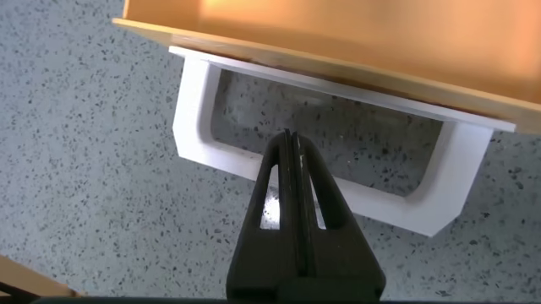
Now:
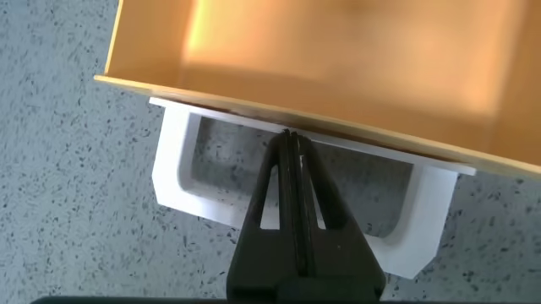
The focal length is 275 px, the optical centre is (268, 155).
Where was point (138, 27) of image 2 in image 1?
out of view
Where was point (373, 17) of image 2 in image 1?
out of view
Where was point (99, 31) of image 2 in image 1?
out of view
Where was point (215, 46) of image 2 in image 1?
out of view
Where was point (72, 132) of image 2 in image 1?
[94, 23]
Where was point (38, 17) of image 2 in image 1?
out of view
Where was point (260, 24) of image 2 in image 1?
out of view
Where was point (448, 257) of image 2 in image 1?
[493, 152]
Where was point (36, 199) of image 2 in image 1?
[60, 95]
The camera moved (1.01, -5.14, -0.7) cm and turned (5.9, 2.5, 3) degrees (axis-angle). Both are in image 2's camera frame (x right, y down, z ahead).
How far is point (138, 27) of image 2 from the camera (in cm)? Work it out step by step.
Same point in image 1: out of view, so can't triangulate
Estimated depth ≈ 14.0 cm
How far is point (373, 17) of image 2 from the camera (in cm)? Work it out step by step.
Same point in image 1: out of view, so can't triangulate
Estimated depth ≈ 14.6 cm
